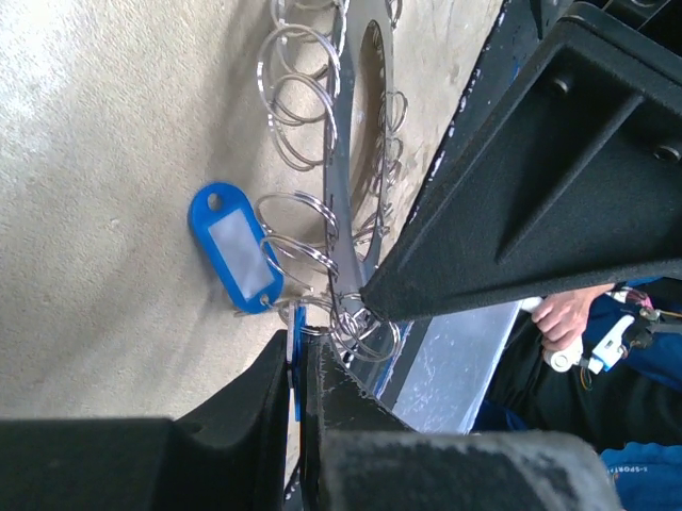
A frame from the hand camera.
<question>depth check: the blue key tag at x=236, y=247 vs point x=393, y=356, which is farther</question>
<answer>point x=393, y=356</answer>
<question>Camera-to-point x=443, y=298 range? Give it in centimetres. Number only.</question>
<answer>12.0</answer>
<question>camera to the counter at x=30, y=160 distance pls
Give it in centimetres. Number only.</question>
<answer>10.4</answer>
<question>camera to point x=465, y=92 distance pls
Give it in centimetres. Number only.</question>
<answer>31.3</answer>
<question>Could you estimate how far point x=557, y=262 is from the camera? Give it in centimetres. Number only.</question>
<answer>11.7</answer>
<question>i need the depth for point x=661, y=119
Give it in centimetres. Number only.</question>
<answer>10.4</answer>
